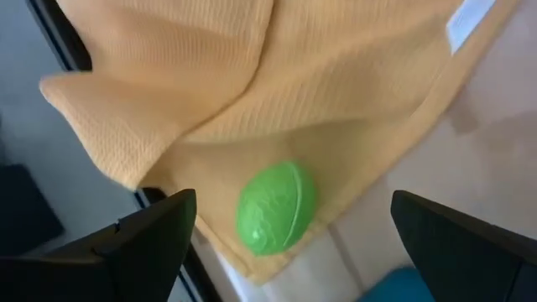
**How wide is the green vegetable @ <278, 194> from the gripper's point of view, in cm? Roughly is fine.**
6 cm

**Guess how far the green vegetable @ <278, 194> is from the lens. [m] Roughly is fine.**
0.16 m

